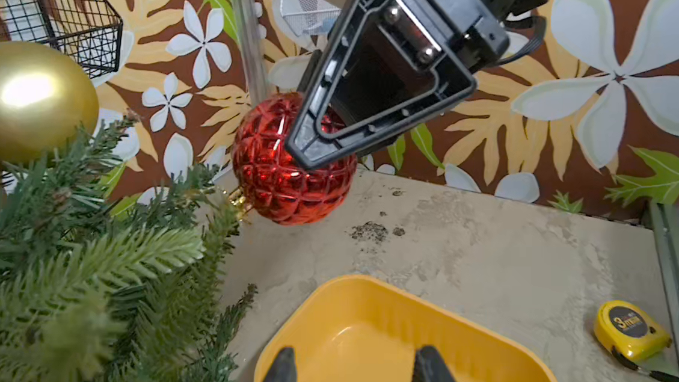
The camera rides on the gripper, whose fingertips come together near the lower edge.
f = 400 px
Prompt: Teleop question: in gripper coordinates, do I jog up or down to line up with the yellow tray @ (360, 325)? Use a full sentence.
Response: To aim directly at the yellow tray @ (360, 325), the end effector must shift, in its own frame, down.

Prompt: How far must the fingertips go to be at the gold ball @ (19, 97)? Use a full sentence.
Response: From the end effector fingertips to the gold ball @ (19, 97) it is 17.6 centimetres.

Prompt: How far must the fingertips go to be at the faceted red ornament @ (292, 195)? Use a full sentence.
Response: From the end effector fingertips to the faceted red ornament @ (292, 195) it is 7.7 centimetres.

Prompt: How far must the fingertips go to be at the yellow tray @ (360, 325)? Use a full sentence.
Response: From the end effector fingertips to the yellow tray @ (360, 325) it is 38.8 centimetres.

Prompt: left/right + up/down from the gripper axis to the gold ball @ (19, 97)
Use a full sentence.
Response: The sideways and vertical offset from the gripper's axis to the gold ball @ (19, 97) is 14.3 centimetres to the left and 2.7 centimetres up.

